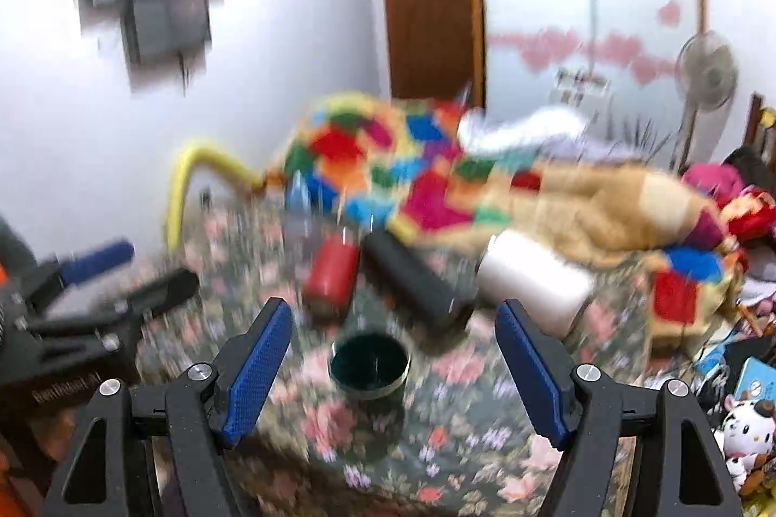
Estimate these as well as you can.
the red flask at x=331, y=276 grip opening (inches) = 2.5
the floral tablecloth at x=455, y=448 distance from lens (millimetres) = 271
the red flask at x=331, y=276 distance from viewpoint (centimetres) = 42.0
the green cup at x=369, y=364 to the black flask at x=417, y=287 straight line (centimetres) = 11.0
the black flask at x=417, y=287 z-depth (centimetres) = 38.6
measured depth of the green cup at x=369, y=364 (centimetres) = 31.4
